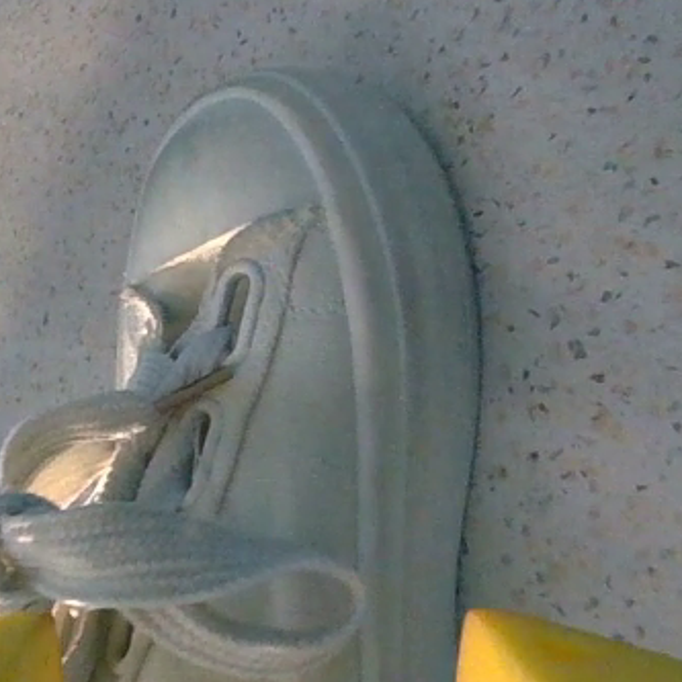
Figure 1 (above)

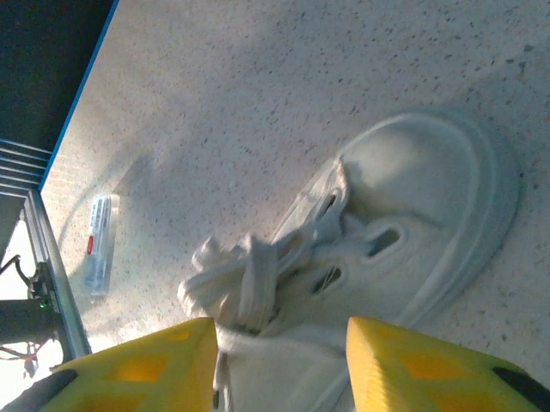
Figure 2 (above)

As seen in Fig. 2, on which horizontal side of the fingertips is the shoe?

Right.

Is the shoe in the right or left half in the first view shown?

Left.

